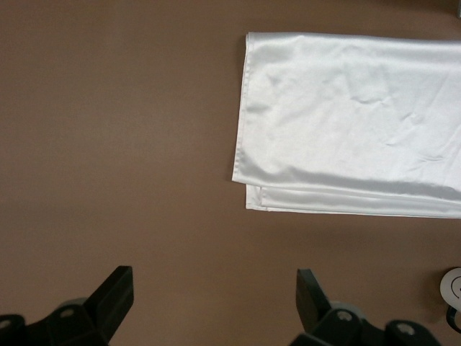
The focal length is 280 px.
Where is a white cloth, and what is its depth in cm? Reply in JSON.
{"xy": [349, 120], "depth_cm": 57.2}
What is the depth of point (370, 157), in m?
0.574
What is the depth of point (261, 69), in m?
0.564
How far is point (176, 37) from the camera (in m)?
0.572
